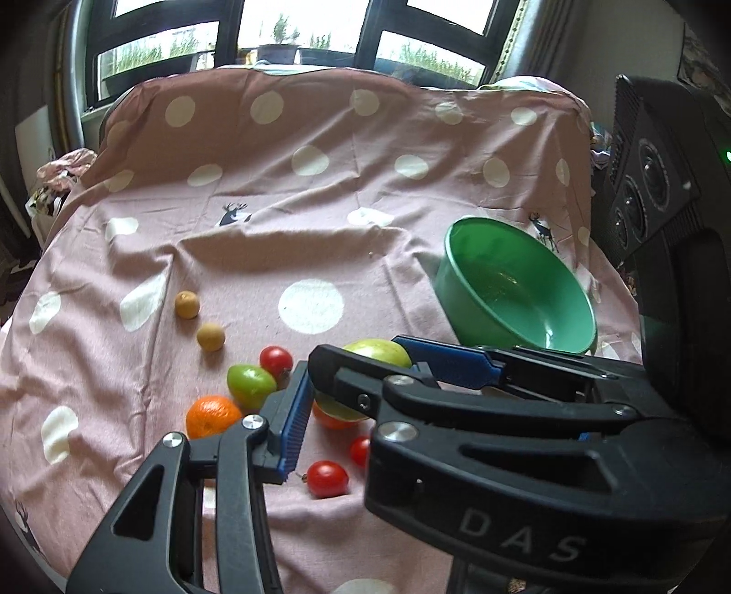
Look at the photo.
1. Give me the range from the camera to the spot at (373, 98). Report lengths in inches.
19
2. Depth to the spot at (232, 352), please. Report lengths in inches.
9
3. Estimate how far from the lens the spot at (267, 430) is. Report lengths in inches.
3
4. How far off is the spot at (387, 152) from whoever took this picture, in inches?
19
